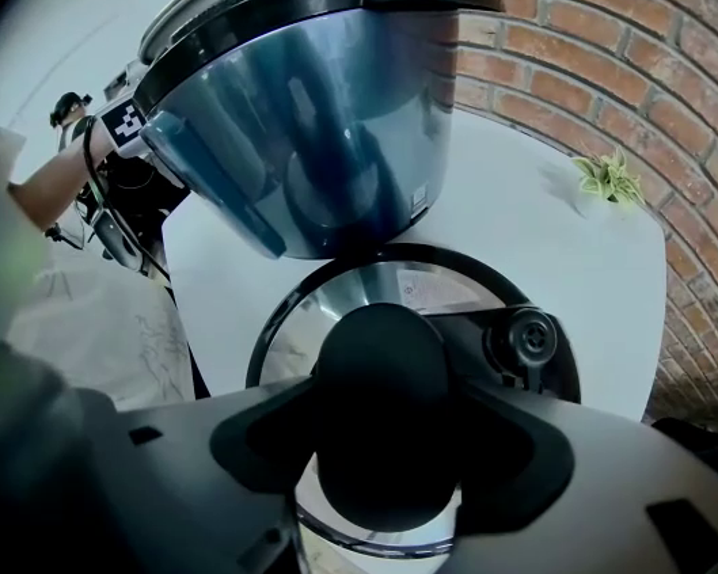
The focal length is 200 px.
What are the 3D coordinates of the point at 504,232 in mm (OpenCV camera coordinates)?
(154, -58, 184)

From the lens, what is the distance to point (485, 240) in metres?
0.186

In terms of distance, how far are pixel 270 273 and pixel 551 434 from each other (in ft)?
0.859

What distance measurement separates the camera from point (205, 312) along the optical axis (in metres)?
0.242

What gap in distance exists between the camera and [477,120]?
27.5cm

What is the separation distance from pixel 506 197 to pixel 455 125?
19.2 centimetres

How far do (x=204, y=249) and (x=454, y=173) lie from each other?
38.7 centimetres

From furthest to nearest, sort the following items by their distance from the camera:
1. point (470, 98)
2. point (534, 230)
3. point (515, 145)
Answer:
1. point (470, 98)
2. point (515, 145)
3. point (534, 230)

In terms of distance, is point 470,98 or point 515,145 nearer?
point 515,145

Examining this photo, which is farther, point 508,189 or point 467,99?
point 467,99

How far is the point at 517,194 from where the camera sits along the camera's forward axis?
0.197m

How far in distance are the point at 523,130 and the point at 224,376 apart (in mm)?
576

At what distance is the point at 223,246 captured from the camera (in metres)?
0.280

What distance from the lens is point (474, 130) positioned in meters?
0.263

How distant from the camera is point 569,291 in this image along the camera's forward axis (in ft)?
0.462

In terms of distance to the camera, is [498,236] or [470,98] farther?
[470,98]

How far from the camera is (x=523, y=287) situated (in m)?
0.158

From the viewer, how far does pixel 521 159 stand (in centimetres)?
21.9

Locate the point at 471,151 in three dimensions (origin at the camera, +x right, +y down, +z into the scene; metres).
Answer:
(0.164, -0.205, 0.244)

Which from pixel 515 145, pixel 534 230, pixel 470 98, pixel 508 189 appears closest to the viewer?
pixel 534 230

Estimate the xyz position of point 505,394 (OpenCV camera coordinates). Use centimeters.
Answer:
(6.1, 4.7, 6.9)

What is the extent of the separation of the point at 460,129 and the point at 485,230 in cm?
22.7

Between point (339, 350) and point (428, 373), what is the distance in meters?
0.045
